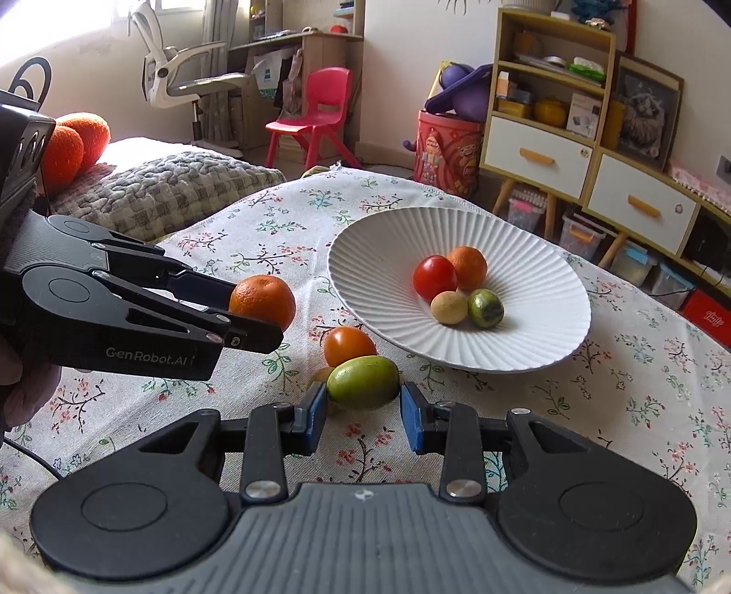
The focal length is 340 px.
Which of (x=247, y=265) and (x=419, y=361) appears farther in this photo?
(x=247, y=265)

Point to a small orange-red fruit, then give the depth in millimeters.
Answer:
(350, 345), 204 millimeters

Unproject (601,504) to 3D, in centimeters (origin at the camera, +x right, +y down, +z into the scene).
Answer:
(4.4, 3.5, 4.3)

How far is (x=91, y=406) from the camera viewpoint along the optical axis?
0.171 meters

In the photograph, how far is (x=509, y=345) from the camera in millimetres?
210

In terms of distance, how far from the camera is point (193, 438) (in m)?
0.070

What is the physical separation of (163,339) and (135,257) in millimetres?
89

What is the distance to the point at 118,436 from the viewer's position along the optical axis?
0.523 ft

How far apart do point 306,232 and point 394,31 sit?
4.812ft

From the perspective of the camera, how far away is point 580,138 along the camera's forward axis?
79.1cm

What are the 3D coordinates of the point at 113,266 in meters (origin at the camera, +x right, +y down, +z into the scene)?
(-0.134, -0.024, 0.146)

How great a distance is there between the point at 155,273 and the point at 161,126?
6.225 ft

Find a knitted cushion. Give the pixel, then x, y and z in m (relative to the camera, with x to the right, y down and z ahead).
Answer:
(169,192), at (-0.247, -0.152, 0.368)

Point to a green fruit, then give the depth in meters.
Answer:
[363,382], 0.135 meters

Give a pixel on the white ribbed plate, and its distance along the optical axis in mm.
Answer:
(366, 238), 285 mm

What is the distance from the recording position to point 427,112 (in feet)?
3.643

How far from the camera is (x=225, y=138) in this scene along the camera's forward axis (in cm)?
176.0

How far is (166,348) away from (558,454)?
120mm

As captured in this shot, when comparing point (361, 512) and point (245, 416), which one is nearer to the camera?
point (361, 512)

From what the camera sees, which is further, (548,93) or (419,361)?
(548,93)

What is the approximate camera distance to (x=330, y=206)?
39.6 cm
